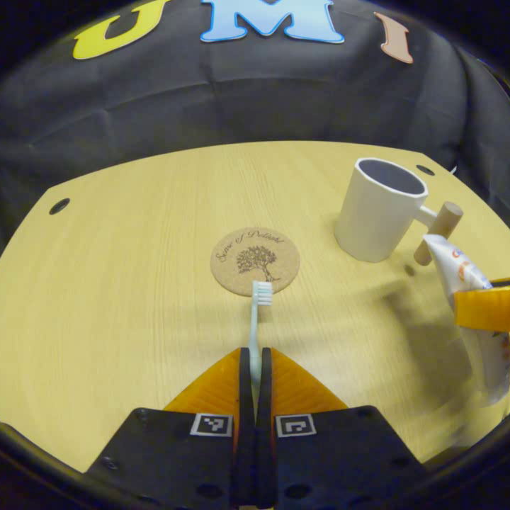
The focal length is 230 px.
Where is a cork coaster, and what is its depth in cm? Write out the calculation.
Position in the image: (253, 256)
Edges: (210, 261), (299, 261)
Size in the image = 299 - 210 = 89 px
Actual size ~ 9.9 cm
Distance = focal length * actual size / size in the image = 230 * 9.9 / 89 = 25.6 cm
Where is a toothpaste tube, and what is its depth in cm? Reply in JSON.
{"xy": [445, 256], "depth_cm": 12.3}
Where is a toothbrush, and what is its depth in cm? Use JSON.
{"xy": [263, 291], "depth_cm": 18.2}
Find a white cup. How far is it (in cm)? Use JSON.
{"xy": [383, 206], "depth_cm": 19.1}
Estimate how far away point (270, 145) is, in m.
0.506
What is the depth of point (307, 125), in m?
0.579
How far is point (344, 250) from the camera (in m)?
0.263
